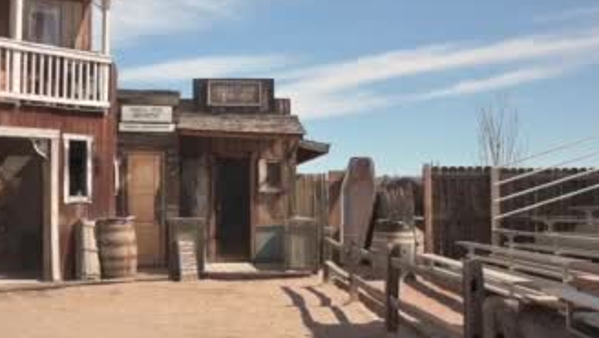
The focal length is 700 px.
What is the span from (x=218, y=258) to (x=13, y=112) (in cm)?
542

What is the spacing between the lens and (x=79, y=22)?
13734 millimetres

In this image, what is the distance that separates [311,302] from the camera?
10301mm

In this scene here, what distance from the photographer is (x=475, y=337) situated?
5269mm

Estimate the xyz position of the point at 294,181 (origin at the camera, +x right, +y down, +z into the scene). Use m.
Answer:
(-0.11, 0.28, 15.20)

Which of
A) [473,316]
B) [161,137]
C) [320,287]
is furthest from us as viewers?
[161,137]

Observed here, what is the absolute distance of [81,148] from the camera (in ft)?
41.7

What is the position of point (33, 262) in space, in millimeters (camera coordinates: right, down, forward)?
(-5292, 1854, 13799)

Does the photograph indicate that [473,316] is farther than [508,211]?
No

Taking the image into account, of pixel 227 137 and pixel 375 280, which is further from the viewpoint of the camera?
pixel 227 137

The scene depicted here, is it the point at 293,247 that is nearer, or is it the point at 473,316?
the point at 473,316

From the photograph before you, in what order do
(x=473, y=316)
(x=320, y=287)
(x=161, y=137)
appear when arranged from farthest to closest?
(x=161, y=137) → (x=320, y=287) → (x=473, y=316)

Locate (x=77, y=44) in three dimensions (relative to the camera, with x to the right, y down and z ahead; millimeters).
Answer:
(-4397, -2459, 13694)

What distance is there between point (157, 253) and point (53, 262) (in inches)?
112

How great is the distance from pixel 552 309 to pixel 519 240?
5.05 m

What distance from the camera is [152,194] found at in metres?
14.3

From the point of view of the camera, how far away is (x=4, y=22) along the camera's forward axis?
12783 mm

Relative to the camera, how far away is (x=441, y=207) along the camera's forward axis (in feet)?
43.9

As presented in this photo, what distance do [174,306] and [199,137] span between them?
215 inches

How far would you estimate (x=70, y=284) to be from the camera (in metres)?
11.6

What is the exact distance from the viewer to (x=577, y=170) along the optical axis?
45.9 feet

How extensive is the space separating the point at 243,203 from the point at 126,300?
5743 millimetres

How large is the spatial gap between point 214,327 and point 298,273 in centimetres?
547
